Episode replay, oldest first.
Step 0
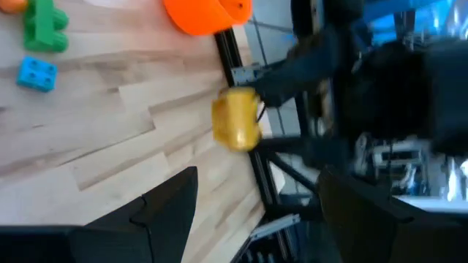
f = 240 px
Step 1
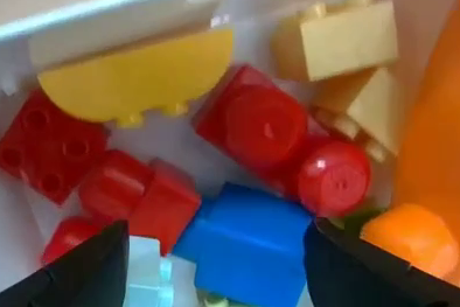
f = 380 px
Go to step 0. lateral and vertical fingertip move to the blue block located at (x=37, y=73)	Left by 0.25 m, up by 0.03 m
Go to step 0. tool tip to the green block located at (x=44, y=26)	0.34 m
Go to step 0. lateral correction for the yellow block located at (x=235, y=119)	Left
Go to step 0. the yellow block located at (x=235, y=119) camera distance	0.15 m
